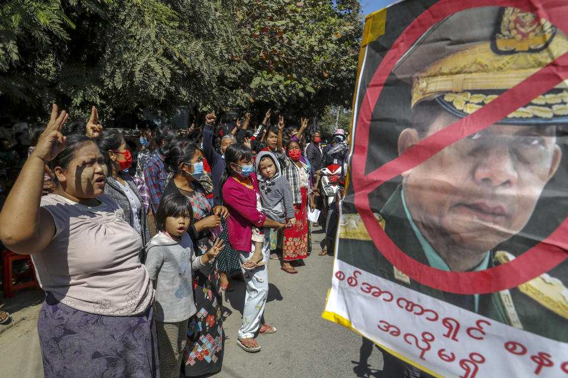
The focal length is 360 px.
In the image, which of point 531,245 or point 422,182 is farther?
point 422,182

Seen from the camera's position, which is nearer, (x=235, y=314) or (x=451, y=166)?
(x=451, y=166)

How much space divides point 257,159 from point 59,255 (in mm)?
2288

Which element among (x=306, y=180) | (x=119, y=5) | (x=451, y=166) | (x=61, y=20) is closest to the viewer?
(x=451, y=166)

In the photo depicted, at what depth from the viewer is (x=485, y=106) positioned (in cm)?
112

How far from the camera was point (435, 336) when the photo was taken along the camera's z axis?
1.24 meters

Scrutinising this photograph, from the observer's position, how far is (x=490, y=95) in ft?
3.64

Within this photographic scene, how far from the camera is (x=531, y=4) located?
1011 mm

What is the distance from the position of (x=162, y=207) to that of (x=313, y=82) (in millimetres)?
6927

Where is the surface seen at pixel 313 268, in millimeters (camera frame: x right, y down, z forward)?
(416, 1107, 4938)

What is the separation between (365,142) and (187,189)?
1616 millimetres

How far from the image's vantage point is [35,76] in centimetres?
405

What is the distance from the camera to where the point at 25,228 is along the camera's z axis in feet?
4.12

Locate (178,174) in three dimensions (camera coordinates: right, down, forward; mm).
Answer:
(-801, -110, 2693)

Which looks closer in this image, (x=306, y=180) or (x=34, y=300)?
(x=34, y=300)

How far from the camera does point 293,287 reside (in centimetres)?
432

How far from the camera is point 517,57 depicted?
105cm

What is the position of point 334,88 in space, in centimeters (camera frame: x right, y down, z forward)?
(202, -400, 1416)

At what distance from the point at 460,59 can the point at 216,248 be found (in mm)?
1823

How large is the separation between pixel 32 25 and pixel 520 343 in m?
3.87

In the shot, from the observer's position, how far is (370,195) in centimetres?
144

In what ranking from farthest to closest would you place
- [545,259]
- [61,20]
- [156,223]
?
[61,20]
[156,223]
[545,259]

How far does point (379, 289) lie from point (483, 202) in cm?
53
